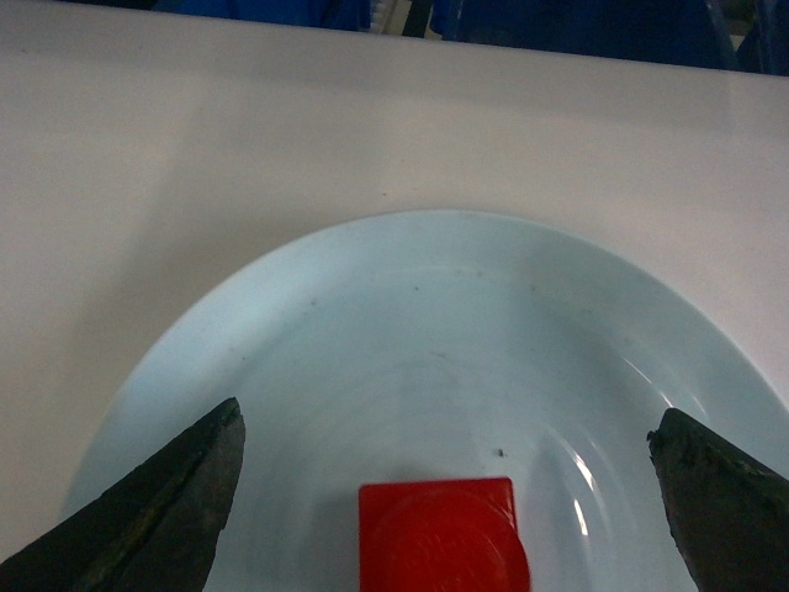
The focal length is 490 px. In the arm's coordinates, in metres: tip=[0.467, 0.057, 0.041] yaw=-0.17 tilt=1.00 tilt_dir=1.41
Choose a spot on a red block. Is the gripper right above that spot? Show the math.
Red block: at (443, 534)
Where the gripper would land: (440, 450)
Gap right in the image ≈ -0.002 m
Gap up in the image ≈ -0.023 m
Image right, in the arm's axes = (cos(yaw), sin(yaw)) = (cos(-0.17), sin(-0.17)) = (0.986, -0.169)
Image up, in the arm's axes = (-sin(yaw), cos(yaw)) = (0.169, 0.986)
Move = gap right · image right + gap up · image up = -0.002 · (0.986, -0.169) + (-0.023) · (0.169, 0.986) = (-0.006, -0.022) m
New position = tip + move = (0.467, 0.057) + (-0.006, -0.022) = (0.461, 0.035) m
Length of the move = √((-0.006)² + (-0.022)²) = 0.023 m
Lined up (within 0.02 m)? 0.023 ≥ 0.02, so no
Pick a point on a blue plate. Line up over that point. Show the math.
Blue plate: at (432, 321)
Where the gripper would land: (440, 450)
Gap right in the image ≈ -0.002 m
Gap up in the image ≈ 0.037 m
Image right, in the arm's axes = (cos(yaw), sin(yaw)) = (cos(-0.17), sin(-0.17)) = (0.986, -0.169)
Image up, in the arm's axes = (-sin(yaw), cos(yaw)) = (0.169, 0.986)
Move = gap right · image right + gap up · image up = -0.002 · (0.986, -0.169) + 0.037 · (0.169, 0.986) = (0.004, 0.037) m
New position = tip + move = (0.467, 0.057) + (0.004, 0.037) = (0.471, 0.094) m
Length of the move = √(0.004² + 0.037²) = 0.037 m
Lined up to begin with (within 0.02 m)? 0.037 ≥ 0.02, so no
